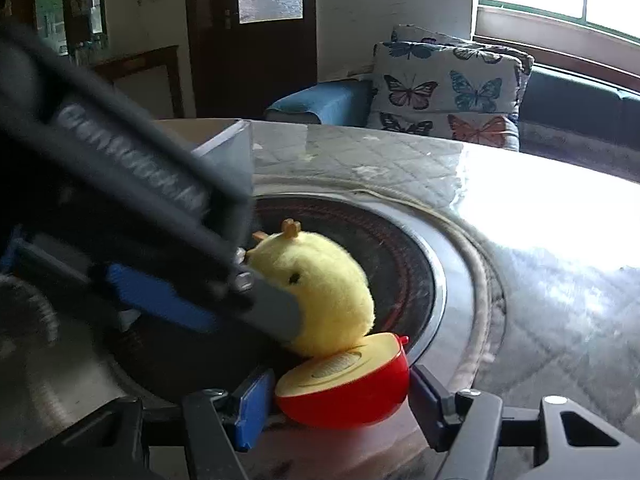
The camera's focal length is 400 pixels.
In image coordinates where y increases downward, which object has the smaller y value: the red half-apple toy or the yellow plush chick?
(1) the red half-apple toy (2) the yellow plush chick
2
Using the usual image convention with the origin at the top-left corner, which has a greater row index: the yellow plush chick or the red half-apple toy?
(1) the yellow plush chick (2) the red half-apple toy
2
